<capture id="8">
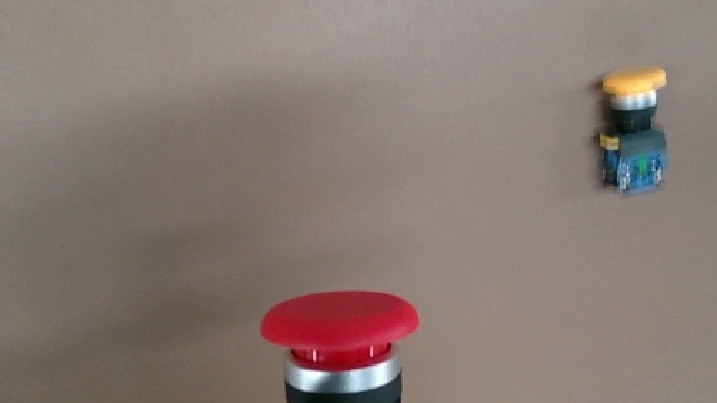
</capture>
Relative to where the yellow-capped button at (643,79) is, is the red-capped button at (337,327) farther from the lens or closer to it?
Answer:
closer
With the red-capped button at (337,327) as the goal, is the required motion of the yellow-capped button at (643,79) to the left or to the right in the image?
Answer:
left
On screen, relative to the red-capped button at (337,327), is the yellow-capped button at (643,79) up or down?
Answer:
up
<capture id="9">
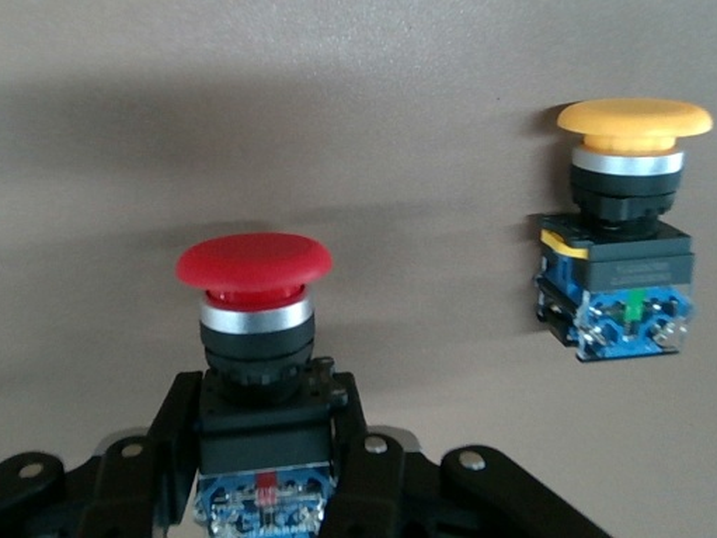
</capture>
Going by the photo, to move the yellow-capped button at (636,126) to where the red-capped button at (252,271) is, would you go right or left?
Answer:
left
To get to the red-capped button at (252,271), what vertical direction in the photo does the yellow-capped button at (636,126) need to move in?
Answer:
down
